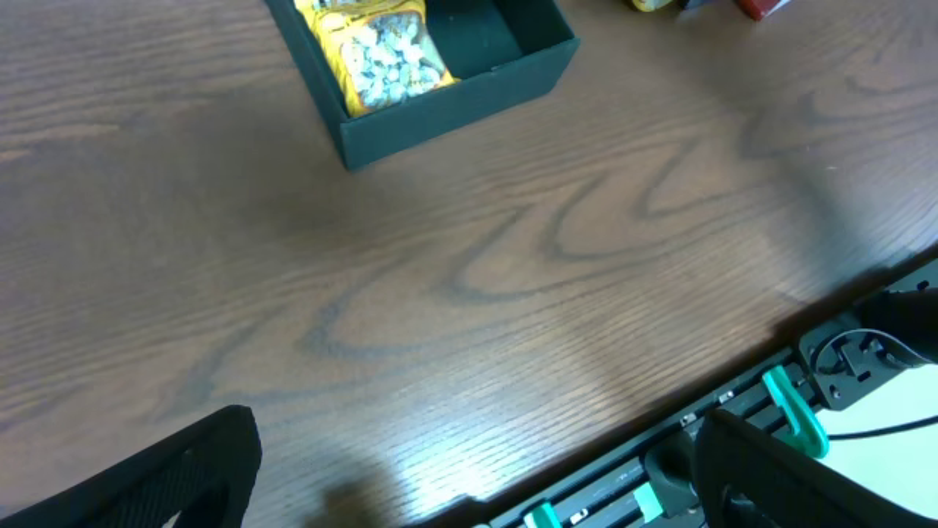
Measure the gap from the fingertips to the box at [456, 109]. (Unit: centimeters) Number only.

33.0

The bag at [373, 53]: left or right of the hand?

left

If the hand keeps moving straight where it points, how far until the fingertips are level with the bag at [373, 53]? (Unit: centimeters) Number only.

35.3

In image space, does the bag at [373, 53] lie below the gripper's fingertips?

no

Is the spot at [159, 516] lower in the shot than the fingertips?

yes

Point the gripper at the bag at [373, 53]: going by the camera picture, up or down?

up

